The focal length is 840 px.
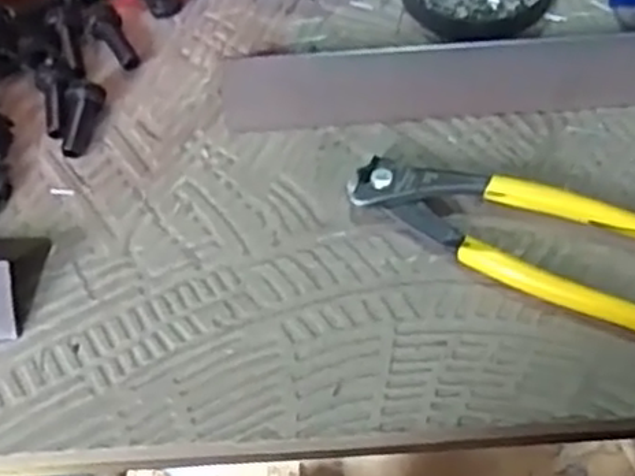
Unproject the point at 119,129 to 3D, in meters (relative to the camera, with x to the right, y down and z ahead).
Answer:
(-0.096, -0.055, 0.445)

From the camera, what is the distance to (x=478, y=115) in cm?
41.7

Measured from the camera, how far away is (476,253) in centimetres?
36.5

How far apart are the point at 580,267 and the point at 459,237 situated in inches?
2.24

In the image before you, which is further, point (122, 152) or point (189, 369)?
point (122, 152)

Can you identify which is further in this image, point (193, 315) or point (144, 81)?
point (144, 81)

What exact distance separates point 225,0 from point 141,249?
6.37 inches

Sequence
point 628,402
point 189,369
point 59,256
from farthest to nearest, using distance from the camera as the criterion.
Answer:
point 59,256 > point 189,369 > point 628,402

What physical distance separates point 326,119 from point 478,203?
90 mm

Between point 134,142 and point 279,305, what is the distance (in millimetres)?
122

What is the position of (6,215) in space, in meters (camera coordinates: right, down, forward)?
(-0.142, -0.011, 0.427)

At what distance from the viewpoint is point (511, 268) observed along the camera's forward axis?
36.2cm

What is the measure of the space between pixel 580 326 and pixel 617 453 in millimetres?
797

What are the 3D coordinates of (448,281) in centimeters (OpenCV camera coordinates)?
(5.9, 1.9, 37.2)

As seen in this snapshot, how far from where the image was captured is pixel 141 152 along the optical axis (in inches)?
17.13

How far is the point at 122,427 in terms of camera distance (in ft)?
1.180

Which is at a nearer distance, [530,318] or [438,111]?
[530,318]

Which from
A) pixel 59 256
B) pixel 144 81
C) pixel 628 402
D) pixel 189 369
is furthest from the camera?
pixel 144 81

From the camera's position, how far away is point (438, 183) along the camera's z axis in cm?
38.3

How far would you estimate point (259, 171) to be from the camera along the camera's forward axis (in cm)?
41.8

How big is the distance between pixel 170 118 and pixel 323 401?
0.175 metres

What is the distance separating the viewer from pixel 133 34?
47.8 centimetres

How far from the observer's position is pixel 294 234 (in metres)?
0.397
